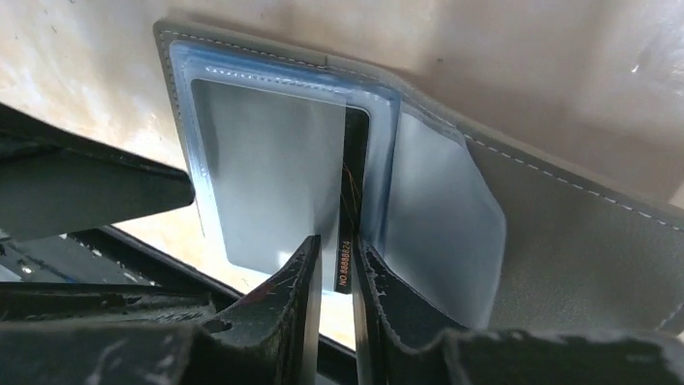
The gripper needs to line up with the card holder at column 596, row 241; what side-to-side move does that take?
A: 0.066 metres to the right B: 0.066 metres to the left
A
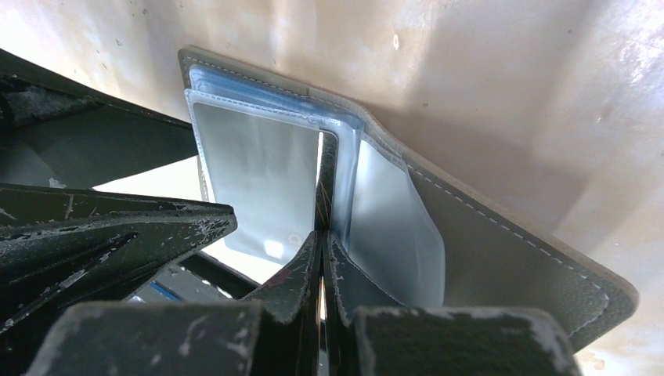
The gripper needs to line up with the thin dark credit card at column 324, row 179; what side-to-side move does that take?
0.001 metres to the right
